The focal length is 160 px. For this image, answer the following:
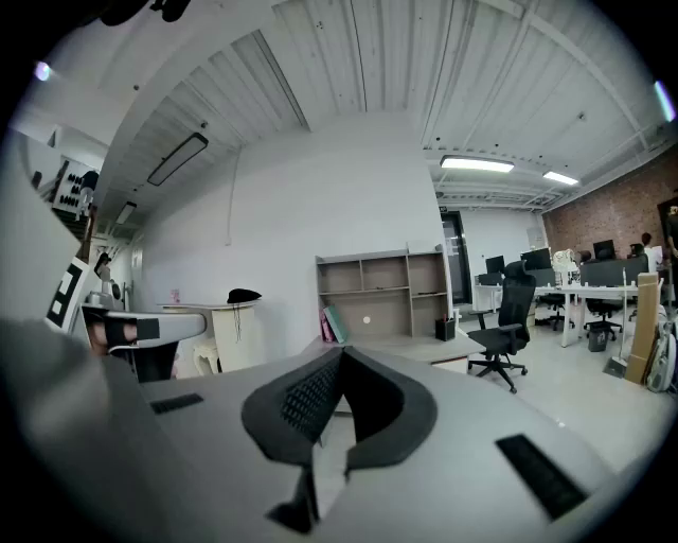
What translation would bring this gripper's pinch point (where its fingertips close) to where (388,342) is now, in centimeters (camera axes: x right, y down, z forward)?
(29.5, 40.7, 84.4)

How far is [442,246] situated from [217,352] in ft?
5.776

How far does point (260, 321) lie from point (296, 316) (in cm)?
37.0

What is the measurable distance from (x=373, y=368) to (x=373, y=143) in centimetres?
172.1

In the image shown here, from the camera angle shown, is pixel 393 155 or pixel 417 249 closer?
pixel 417 249

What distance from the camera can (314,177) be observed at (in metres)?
1.316

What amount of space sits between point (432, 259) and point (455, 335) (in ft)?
1.815

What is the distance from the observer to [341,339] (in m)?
1.006

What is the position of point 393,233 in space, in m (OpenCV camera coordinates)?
(0.380, -0.272, 1.159)

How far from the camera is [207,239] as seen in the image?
150.4 centimetres

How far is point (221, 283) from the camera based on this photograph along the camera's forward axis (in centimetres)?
140.5

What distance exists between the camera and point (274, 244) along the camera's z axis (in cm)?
132.4

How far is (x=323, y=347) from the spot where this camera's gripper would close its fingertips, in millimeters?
953

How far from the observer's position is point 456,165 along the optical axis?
5.216ft

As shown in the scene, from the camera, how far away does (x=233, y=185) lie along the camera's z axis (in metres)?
1.501

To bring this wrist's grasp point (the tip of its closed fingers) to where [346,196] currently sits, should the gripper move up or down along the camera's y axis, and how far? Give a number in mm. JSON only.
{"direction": "up", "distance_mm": 655}

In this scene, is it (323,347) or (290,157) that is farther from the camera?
(290,157)

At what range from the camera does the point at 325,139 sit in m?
1.341

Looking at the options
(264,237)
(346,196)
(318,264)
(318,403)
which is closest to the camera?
(318,403)

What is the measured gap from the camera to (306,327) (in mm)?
1215

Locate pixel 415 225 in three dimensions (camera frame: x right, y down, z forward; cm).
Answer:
(55.4, -34.0, 113.5)

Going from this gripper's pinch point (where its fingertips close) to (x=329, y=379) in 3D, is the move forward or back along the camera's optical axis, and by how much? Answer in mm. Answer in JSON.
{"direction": "back", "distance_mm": 23}

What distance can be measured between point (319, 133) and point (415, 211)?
1291mm

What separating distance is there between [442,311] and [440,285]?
7.21 inches

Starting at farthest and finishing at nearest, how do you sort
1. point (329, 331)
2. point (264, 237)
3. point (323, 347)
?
1. point (264, 237)
2. point (329, 331)
3. point (323, 347)

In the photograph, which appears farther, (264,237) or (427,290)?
(264,237)

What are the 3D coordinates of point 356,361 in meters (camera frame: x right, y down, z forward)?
(0.008, 0.058, 0.093)
